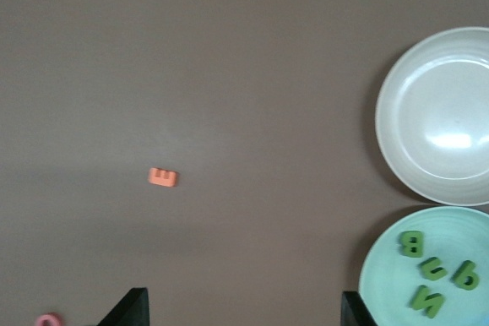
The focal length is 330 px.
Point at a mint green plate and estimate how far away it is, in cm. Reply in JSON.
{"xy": [486, 320], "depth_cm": 38.9}
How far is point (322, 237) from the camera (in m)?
0.41
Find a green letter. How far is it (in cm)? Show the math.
Position in the image: (433, 301)
Opposite edges: (415, 295), (439, 308)
Size in pixels = sqrt((439 - 415)**2 + (308 - 295)**2) = 27 px
Real size ~ 3.4 cm
Distance from the camera = focal length * real size / size in pixels = 330 * 3.4 / 27 = 41.6 cm
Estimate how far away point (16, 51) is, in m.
0.44
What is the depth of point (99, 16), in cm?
42.3
